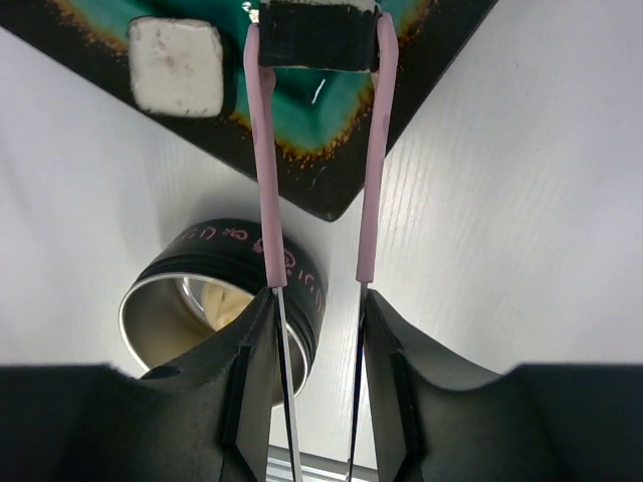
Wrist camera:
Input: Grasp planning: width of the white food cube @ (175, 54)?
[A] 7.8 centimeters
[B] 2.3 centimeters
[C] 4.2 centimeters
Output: C
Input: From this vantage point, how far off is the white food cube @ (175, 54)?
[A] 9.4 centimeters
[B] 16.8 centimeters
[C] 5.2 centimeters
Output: B
